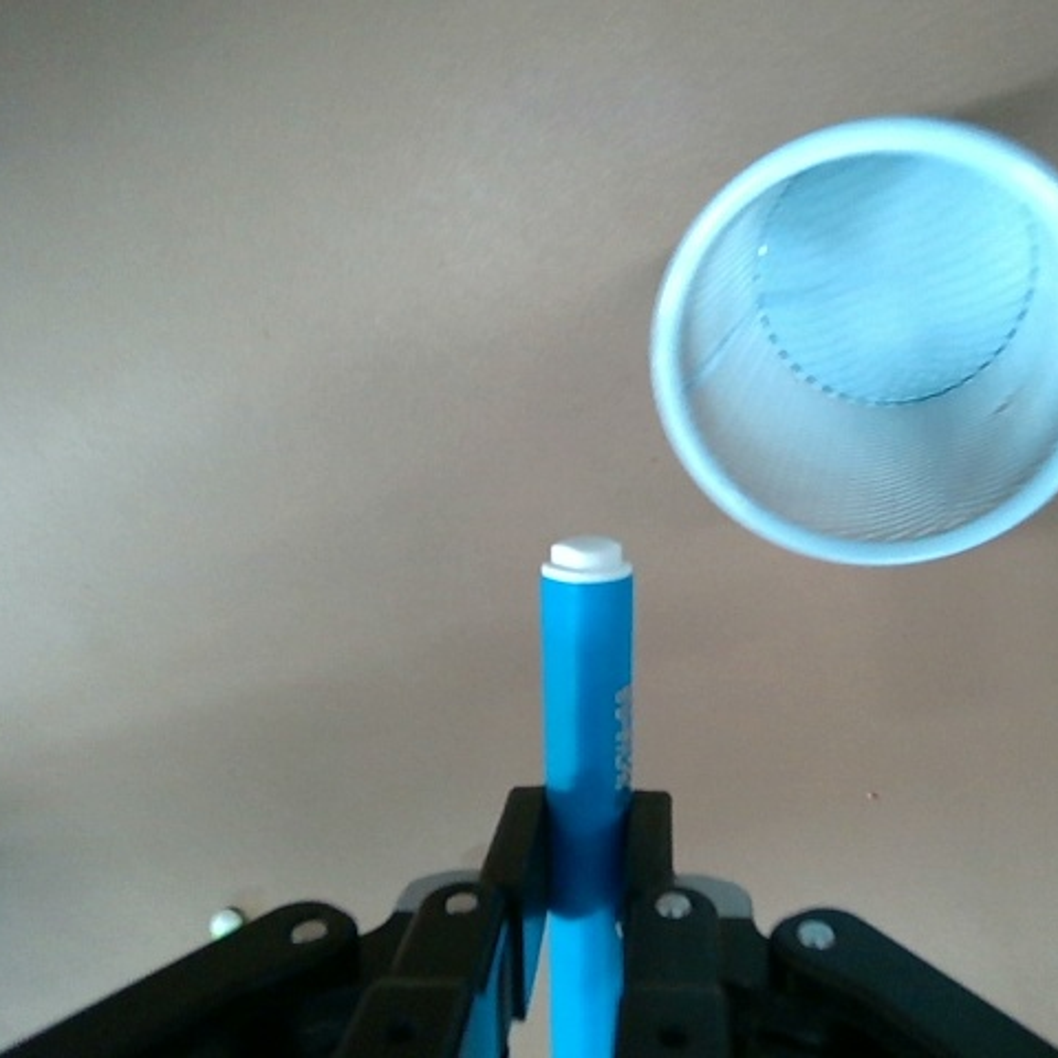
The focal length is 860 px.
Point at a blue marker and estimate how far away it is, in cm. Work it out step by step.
Location: (585, 571)
Edges: (547, 796), (629, 796)
Size in the image = 629 - 547 = 82 px
True size ≈ 1.4 cm
Depth = focal length · true size / size in the image = 860 · 1.4 / 82 = 14.7 cm
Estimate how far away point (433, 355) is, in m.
0.307
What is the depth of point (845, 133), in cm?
15.1
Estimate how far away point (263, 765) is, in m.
0.453
